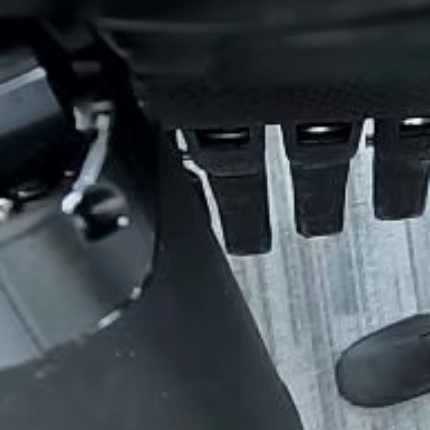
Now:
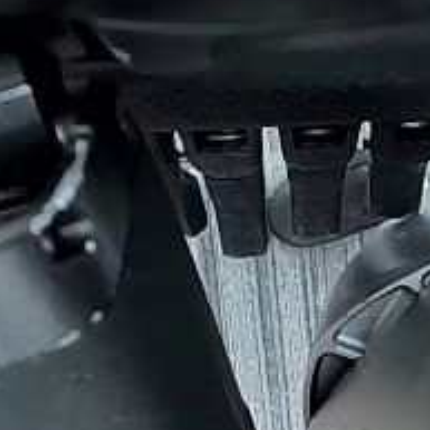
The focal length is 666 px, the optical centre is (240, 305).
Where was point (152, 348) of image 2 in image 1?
on the gripper
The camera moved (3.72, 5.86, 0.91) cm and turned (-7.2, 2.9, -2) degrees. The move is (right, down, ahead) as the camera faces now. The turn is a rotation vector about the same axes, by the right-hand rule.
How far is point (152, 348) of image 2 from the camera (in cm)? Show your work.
In image 1: it moves with the camera, so can't triangulate
Depth by eye ≈ 7.0 cm
